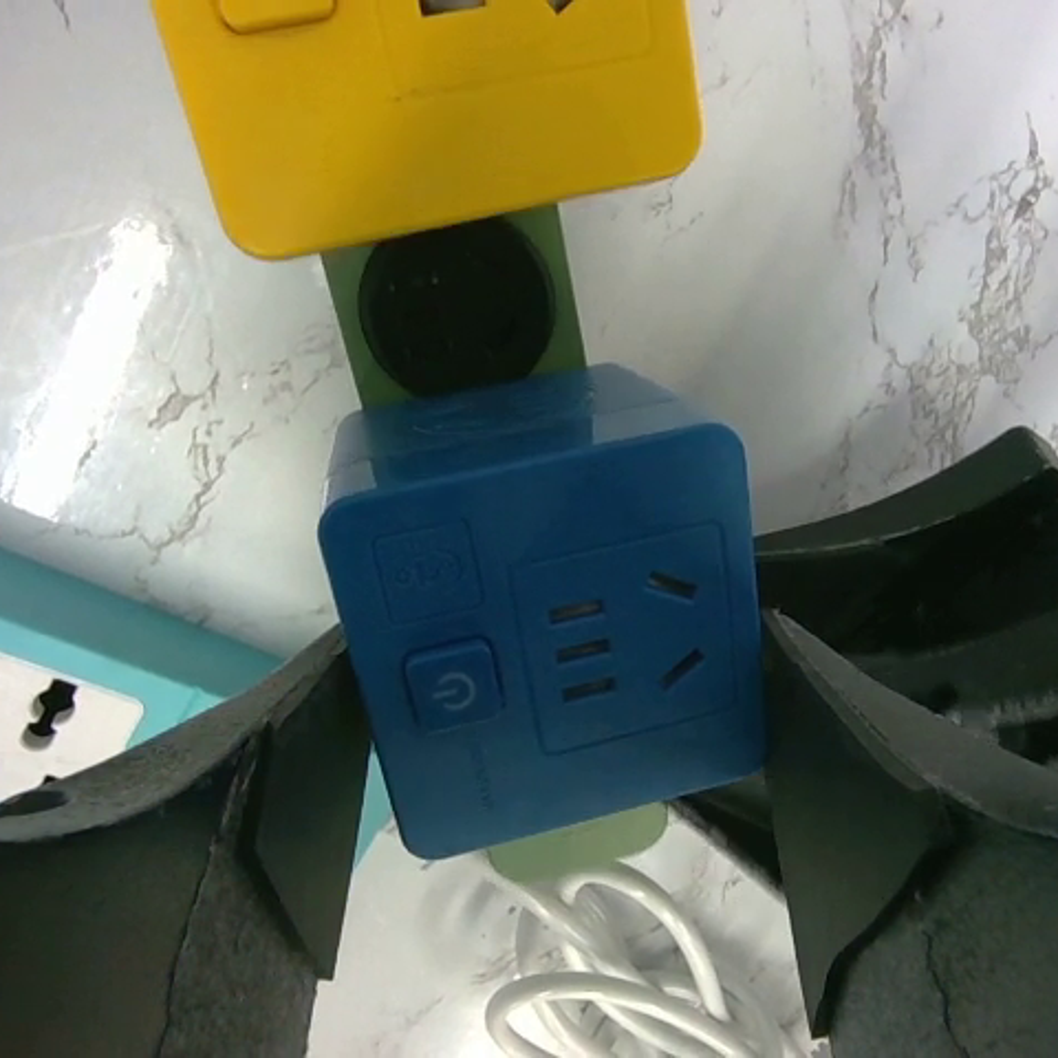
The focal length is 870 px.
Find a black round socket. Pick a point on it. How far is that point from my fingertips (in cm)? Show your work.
Where the fingertips would meet: at (569, 640), depth ≈ 14.9 cm
Black round socket: at (457, 298), depth ≈ 15.7 cm
Ahead = object depth - fingertip depth = 15.7 - 14.9 = 0.8 cm
Right of the fingertips ≈ -2.0 cm
Down from the fingertips ≈ -6.1 cm
Total distance = √(ahead² + right² + down²) = √(0.8² + (-2.0)² + (-6.1)²) = 6.5 cm
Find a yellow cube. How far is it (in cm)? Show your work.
Pixel: (353, 122)
Edges: (192, 128), (699, 128)
Size in pixels = 699 - 192 = 507 px
Physical size ≈ 7.0 cm
Depth = focal length · physical size / size in pixels = 870 · 7.0 / 507 = 12.0 cm
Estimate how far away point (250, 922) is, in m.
0.09
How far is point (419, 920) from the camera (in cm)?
26.7
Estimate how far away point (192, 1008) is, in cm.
7.5
